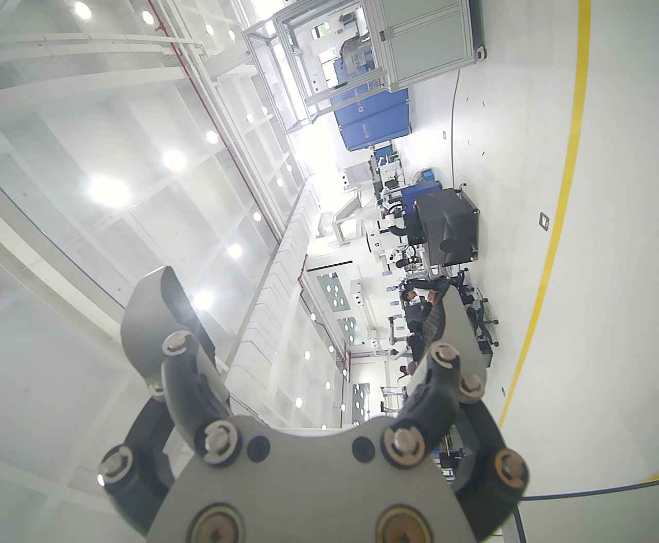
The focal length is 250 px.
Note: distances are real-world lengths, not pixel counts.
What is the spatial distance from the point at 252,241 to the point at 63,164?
3779mm

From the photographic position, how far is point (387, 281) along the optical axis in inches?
265.58

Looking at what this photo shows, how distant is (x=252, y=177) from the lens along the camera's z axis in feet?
19.794

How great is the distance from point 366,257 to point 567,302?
17.455 ft

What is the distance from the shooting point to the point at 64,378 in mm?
2405

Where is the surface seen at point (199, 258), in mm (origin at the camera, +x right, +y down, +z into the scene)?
(-2213, -300, 4639)

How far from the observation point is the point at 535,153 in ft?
4.817

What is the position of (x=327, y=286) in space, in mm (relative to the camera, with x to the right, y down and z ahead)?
(319, 348, 7207)

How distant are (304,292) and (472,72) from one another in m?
5.552

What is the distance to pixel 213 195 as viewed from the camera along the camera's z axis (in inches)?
204.14

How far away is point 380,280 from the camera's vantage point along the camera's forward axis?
6.824 meters

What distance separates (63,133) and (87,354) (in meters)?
2.653

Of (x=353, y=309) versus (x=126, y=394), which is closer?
(x=126, y=394)

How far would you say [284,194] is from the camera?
7240mm

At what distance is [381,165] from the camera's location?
22.565 feet

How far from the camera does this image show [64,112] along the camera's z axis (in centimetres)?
274.3

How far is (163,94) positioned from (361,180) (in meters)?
5.240

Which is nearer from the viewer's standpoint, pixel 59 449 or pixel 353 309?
pixel 59 449

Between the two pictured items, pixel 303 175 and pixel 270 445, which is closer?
pixel 270 445

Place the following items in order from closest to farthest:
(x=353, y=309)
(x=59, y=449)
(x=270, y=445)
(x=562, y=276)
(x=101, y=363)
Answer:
(x=270, y=445) → (x=562, y=276) → (x=59, y=449) → (x=101, y=363) → (x=353, y=309)

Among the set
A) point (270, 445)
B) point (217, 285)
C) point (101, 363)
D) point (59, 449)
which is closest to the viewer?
point (270, 445)

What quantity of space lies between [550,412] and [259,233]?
20.016ft

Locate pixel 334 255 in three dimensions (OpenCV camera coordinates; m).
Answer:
(0.511, -0.518, 6.963)
